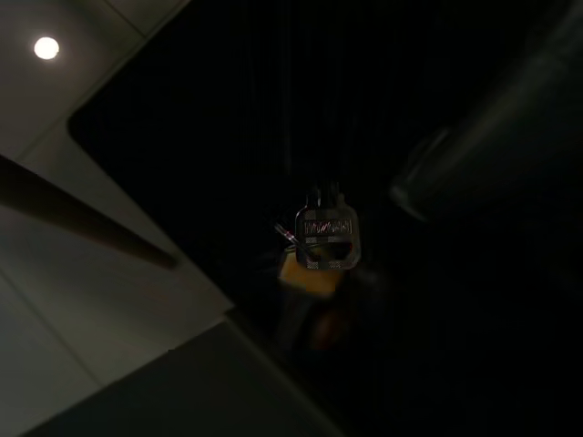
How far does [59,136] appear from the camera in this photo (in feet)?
2.775

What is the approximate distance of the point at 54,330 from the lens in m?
0.808

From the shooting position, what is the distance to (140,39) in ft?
2.768

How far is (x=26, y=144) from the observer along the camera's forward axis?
85.2 centimetres

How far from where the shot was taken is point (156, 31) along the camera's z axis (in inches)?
32.61

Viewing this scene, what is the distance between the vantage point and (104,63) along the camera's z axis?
0.857m

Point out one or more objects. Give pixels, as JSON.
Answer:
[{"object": "orange tag", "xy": [311, 279]}]

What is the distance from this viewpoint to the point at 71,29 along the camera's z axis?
0.876 m

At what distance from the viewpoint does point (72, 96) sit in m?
0.854
